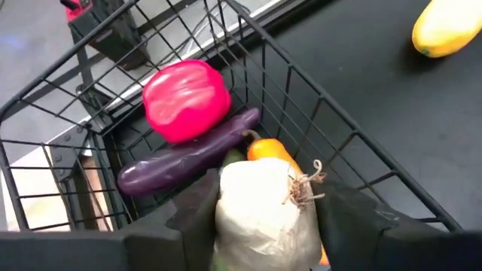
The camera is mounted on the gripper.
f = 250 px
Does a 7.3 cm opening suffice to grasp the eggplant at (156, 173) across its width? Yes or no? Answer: Yes
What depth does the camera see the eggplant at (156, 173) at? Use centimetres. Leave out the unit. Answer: 24.6
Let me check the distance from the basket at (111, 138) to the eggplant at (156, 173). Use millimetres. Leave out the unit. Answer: 112
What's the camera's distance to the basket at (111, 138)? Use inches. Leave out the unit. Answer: 12.3
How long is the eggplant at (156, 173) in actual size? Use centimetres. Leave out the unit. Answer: 13.5
